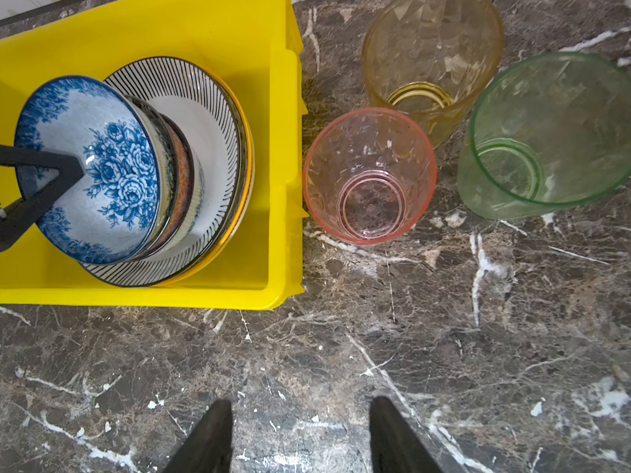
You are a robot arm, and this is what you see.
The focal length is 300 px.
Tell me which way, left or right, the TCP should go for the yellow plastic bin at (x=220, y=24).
left
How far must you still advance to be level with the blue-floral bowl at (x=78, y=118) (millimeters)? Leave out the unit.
169
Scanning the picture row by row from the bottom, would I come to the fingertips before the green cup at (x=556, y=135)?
Yes
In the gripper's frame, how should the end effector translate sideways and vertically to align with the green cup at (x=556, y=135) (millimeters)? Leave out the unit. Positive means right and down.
189, -56
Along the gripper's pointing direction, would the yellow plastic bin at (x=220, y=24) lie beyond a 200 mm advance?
Yes
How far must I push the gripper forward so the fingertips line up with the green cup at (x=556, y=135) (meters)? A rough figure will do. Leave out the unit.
0.16
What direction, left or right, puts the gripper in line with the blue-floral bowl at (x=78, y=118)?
left
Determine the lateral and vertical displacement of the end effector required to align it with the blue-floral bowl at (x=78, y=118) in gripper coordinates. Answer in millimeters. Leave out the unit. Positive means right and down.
-157, -66
